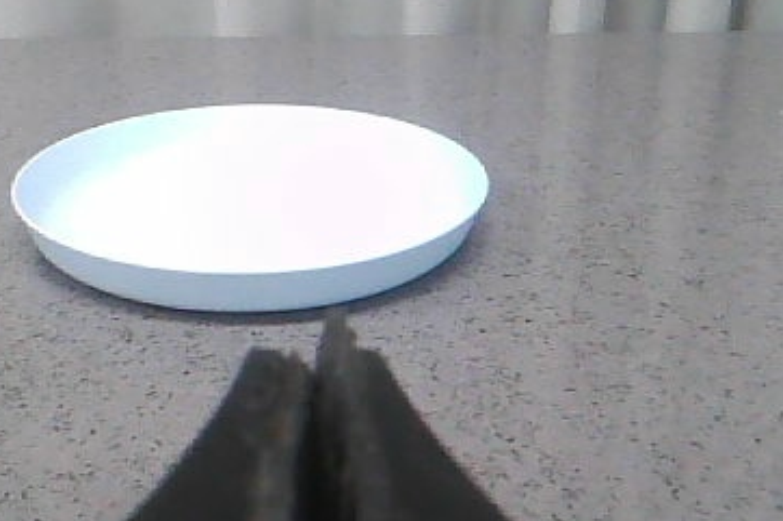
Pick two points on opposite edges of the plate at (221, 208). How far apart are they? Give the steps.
Real size ≈ 17.2 cm
Edges: (14, 207), (481, 207)
Size in the image = 481 − 14 = 467 px
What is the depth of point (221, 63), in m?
0.67
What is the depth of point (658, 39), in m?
0.74
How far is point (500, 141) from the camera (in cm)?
52.6
